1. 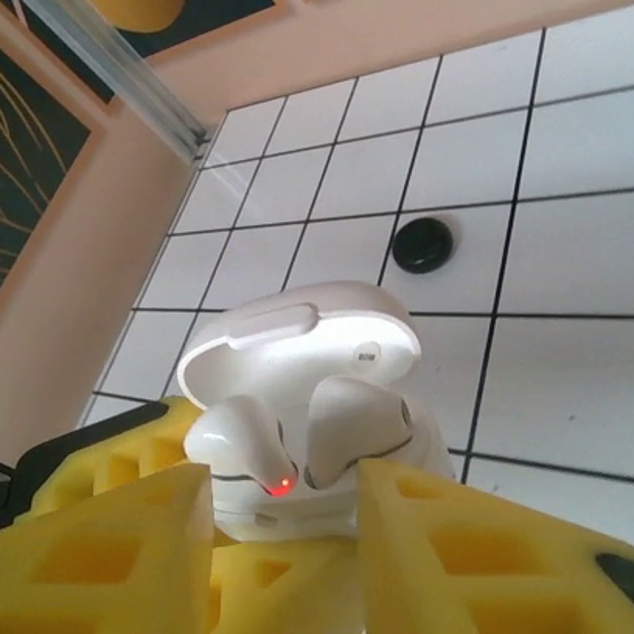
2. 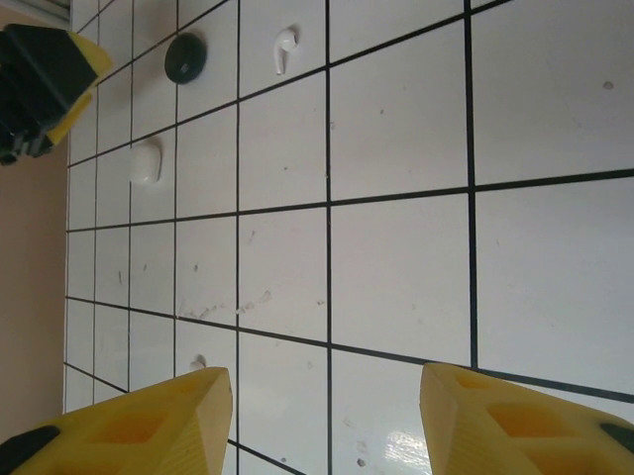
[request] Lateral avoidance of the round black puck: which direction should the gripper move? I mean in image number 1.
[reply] Left.
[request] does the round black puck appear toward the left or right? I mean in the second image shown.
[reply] Left.
